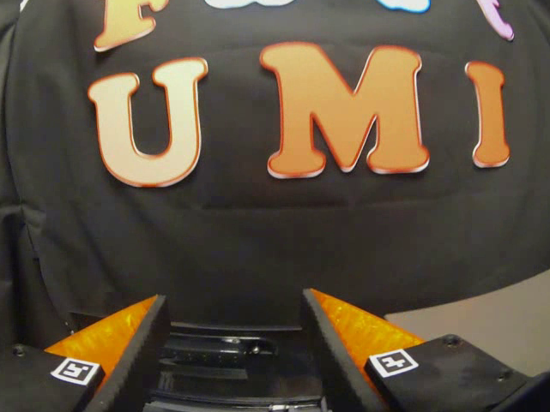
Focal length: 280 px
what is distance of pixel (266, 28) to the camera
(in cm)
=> Maybe 51.1 cm.
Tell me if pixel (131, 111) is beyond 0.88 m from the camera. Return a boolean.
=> False
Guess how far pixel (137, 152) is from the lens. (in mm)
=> Approximately 585 mm.
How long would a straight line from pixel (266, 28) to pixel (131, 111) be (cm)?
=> 38.8 cm or so.
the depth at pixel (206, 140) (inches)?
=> Approximately 22.5 in.
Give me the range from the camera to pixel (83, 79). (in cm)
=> Its depth is about 54.5 cm.
